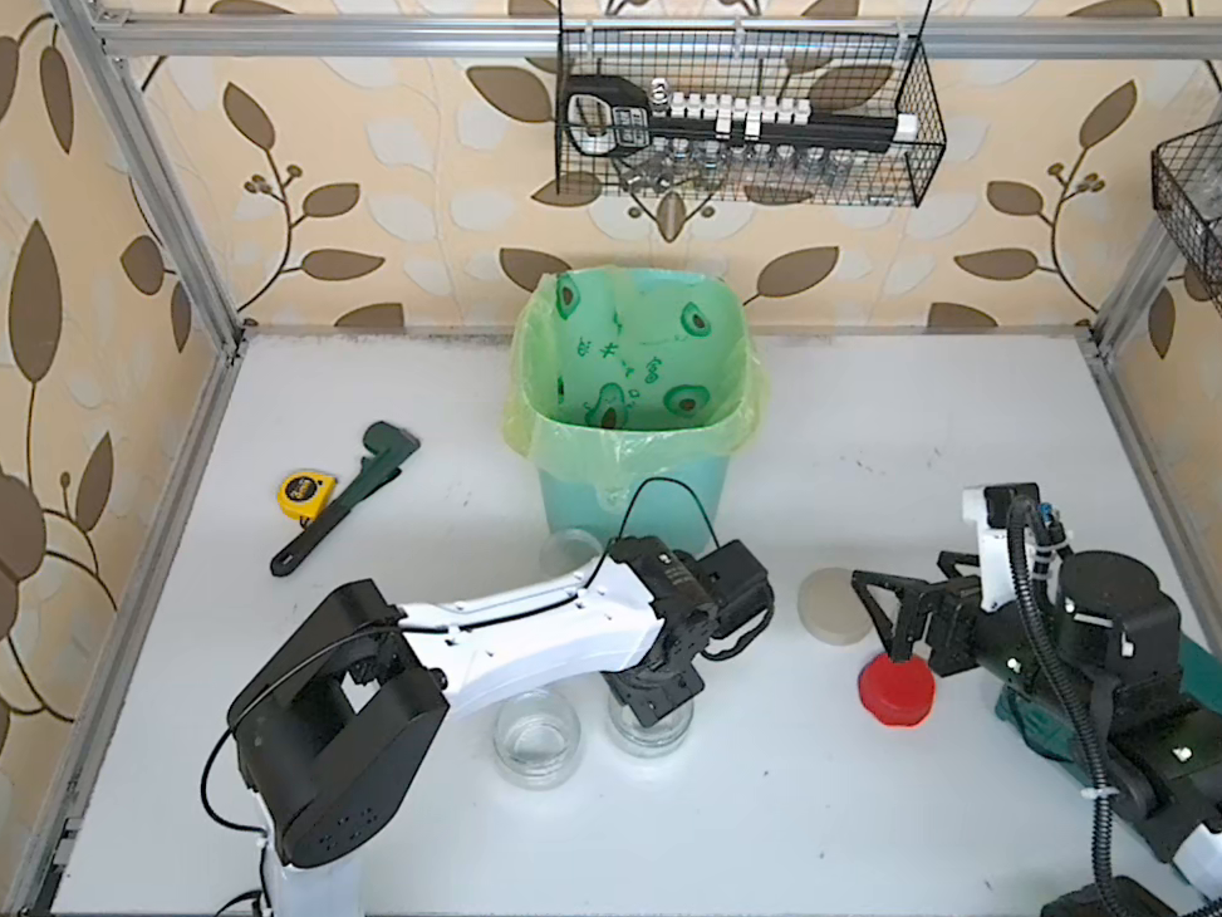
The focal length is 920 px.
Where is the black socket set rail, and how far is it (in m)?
(619, 113), 0.841 m
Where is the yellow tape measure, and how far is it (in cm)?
(302, 494), 103.7 cm
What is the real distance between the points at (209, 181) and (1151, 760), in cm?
108.0
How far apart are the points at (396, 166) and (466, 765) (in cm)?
66.2
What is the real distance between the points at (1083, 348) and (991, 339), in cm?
11.8
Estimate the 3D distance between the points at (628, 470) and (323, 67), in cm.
55.1
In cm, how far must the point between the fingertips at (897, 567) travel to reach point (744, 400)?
19.1
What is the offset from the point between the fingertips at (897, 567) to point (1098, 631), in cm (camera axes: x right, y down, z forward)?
6.1, 0.8, -20.2
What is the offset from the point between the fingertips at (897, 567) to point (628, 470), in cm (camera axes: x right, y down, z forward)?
-22.3, -7.9, 3.4
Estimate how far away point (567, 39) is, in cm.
91.5
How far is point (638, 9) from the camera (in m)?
0.926
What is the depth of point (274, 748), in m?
0.487
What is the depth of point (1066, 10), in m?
0.925
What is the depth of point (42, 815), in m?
0.889
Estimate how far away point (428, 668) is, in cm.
48.4
